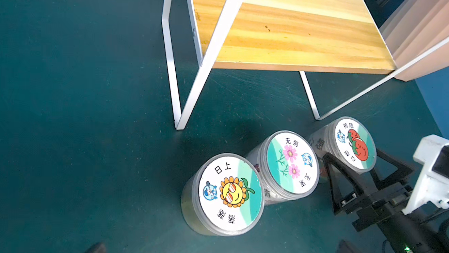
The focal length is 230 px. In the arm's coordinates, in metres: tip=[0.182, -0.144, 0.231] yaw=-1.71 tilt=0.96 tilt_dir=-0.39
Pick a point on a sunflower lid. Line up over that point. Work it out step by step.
Sunflower lid: at (229, 183)
Where the gripper would land: (162, 231)
Offset right in the picture: about 0.057 m
Offset up in the picture: about 0.045 m
Picture right, in the arm's axes = (cos(yaw), sin(yaw)) = (cos(-1.71), sin(-1.71)) = (-0.139, -0.990)
Picture up, in the arm's axes = (-sin(yaw), cos(yaw)) = (0.990, -0.139)
Move = offset right * picture right + offset up * picture up = 0.057 * (-0.139, -0.990) + 0.045 * (0.990, -0.139) = (0.037, -0.063) m
Goal = tip + move = (0.182, -0.144) + (0.037, -0.063) = (0.219, -0.207) m
Distance to move = sqrt(0.037^2 + (-0.063)^2) = 0.073 m
Lined up before the move (within 0.02 m)? 0.073 >= 0.02, so no
